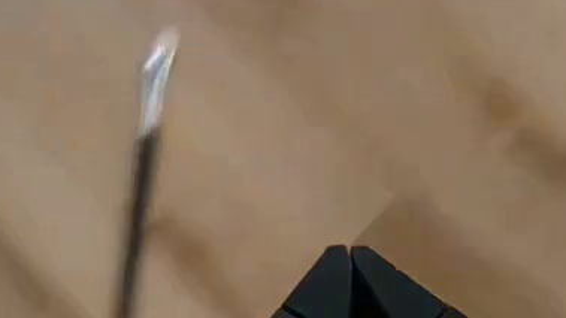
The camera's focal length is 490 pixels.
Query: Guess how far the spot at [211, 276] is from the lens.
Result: It's about 7.3 in away.
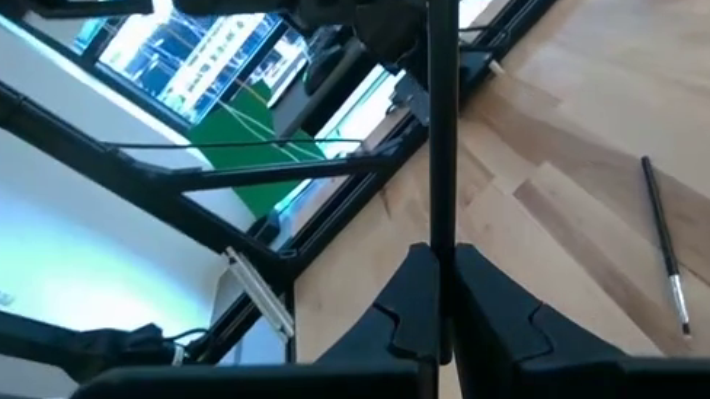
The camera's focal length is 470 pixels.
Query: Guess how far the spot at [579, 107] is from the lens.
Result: It's about 16.6 in away.
